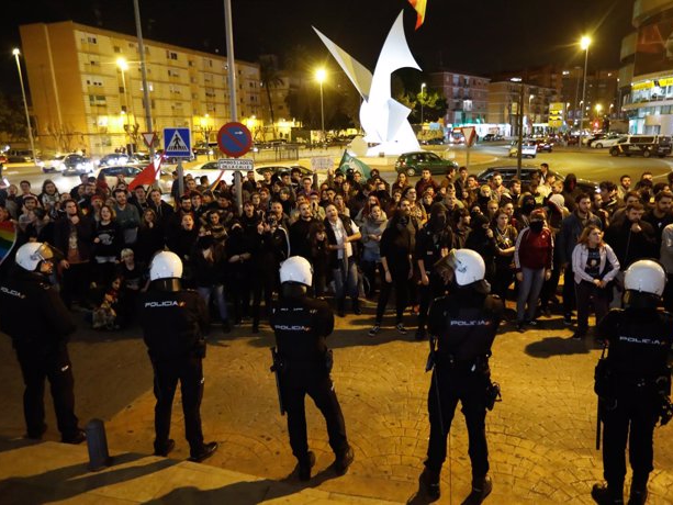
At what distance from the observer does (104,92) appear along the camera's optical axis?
192 feet

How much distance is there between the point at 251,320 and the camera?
7.58 metres

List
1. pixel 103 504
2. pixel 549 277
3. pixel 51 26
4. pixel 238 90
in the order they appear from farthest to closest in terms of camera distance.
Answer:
1. pixel 238 90
2. pixel 51 26
3. pixel 549 277
4. pixel 103 504

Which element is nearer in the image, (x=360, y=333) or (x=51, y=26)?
(x=360, y=333)

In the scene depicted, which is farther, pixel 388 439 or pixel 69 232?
pixel 69 232

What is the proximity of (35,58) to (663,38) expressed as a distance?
65565 mm

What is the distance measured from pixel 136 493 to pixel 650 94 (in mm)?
60612

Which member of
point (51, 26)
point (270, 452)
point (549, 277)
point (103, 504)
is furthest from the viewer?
point (51, 26)

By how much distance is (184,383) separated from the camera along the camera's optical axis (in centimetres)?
405

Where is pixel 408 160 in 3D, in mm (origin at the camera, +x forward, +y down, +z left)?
(28916, -5412, -4276)

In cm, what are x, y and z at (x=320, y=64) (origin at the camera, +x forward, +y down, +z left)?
(6569, -2524, 220)

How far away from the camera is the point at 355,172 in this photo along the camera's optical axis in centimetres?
1284

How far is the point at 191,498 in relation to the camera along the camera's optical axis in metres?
3.58

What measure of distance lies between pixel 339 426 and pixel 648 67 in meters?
55.7

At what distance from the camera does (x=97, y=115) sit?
189 ft

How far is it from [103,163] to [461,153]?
31974 mm

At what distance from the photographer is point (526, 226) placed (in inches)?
287

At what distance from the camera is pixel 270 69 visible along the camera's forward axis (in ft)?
255

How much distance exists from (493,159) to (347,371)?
118 ft

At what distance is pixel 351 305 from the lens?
26.3 ft

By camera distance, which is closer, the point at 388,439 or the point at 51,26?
the point at 388,439

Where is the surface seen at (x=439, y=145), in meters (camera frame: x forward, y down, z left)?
(61.98, -13.54, -13.05)

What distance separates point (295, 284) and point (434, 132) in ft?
220
